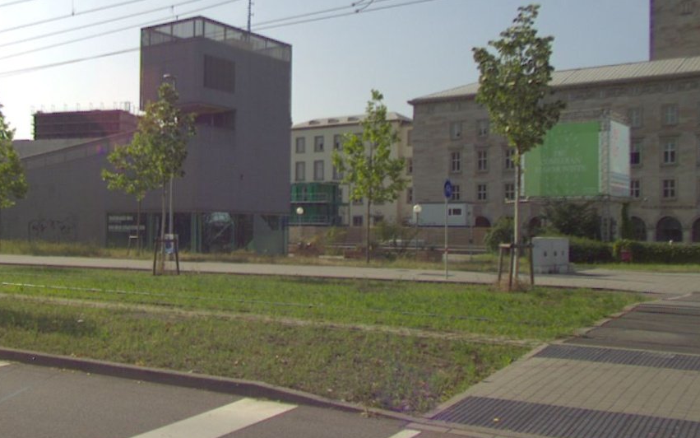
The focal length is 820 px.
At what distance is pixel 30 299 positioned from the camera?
1387 centimetres

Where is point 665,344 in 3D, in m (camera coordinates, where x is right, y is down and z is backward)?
(3.51, 1.40, -10.48)

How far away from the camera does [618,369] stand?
330 inches

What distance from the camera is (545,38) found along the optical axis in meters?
18.8

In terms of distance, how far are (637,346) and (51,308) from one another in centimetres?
819

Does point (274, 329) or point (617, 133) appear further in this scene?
point (617, 133)

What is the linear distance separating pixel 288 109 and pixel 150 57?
10.2 metres

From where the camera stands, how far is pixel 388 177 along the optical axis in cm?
3607

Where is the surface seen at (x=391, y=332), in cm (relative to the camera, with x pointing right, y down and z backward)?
(45, 133, -1036)

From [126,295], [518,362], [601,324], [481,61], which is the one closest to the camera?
[518,362]

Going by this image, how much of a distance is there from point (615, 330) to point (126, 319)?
21.1 feet

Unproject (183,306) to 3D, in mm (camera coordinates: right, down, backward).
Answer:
(-2725, 1416, -13330)

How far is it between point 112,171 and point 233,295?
3576cm

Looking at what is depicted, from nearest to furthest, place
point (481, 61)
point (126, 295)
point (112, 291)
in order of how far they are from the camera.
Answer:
point (126, 295) < point (112, 291) < point (481, 61)

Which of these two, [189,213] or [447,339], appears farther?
[189,213]

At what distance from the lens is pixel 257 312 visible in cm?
1285

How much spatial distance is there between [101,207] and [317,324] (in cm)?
4150

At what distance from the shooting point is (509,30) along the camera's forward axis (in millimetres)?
19028

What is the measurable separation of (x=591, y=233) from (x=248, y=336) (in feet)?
148

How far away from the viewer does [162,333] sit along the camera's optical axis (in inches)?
388

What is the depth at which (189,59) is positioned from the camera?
46.0 meters

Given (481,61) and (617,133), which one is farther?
(617,133)

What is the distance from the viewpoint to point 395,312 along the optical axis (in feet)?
44.2
